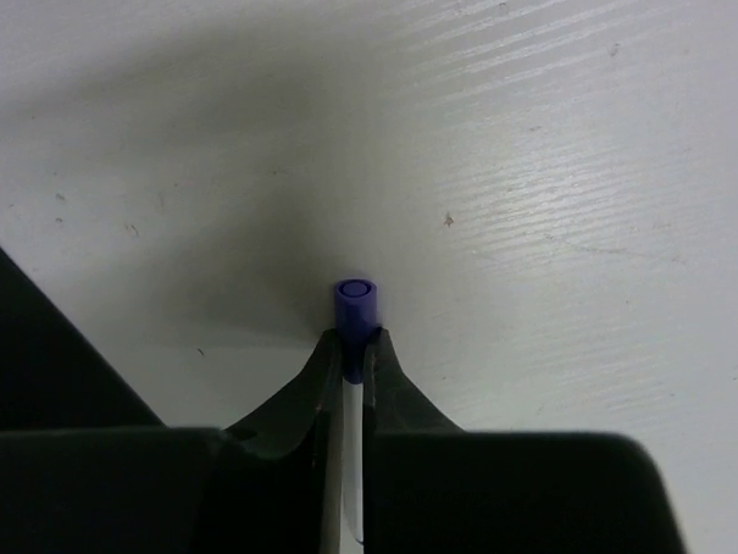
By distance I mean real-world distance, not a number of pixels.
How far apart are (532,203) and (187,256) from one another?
9.4 centimetres

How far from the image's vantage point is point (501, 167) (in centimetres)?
12.2

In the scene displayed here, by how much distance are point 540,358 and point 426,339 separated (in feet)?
0.130

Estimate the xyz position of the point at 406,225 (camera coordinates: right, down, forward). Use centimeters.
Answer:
(1.0, -1.4, 12.9)

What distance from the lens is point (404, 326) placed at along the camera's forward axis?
5.81 inches

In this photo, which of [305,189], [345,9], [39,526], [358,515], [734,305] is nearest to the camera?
[39,526]

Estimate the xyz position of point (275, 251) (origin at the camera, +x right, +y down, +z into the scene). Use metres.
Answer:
(-0.026, -0.007, 0.132)

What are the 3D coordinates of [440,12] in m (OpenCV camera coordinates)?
(0.015, -0.057, 0.103)

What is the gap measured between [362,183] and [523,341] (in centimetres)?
7.4

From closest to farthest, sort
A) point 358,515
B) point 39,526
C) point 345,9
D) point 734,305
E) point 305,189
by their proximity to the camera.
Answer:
1. point 39,526
2. point 358,515
3. point 345,9
4. point 305,189
5. point 734,305

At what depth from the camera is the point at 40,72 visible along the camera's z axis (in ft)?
0.349

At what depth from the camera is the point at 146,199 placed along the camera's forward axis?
123 millimetres

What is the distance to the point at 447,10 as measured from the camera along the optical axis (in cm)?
10.2

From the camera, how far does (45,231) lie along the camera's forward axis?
12.7cm

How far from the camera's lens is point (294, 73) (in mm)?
108

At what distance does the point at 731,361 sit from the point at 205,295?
0.573ft

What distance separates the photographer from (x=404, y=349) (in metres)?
0.153

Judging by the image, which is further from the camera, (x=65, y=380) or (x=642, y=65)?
(x=65, y=380)

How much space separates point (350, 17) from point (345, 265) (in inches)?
2.43

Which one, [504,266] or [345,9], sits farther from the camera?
[504,266]

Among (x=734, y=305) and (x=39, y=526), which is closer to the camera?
(x=39, y=526)

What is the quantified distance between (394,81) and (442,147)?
2.0cm

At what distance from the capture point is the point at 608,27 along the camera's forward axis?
105 millimetres
